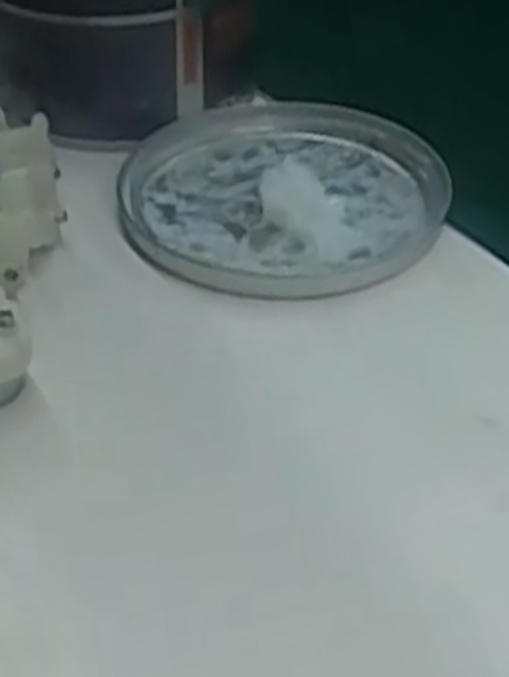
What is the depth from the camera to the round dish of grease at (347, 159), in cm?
43.5
